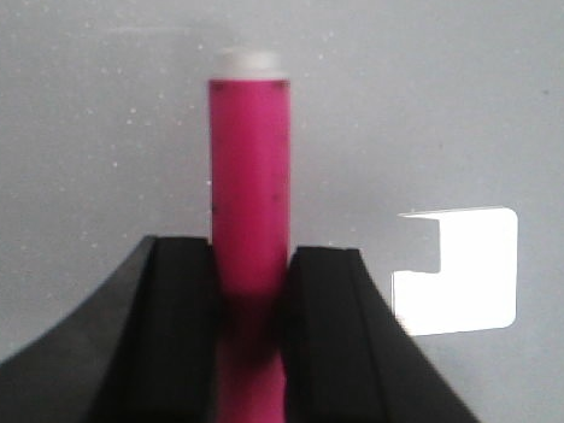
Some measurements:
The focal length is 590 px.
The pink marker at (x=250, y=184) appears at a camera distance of 102 mm.
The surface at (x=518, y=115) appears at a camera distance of 128 mm.
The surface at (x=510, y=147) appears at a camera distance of 130 mm.
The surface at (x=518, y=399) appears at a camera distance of 144 mm.
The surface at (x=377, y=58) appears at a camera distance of 121 mm.
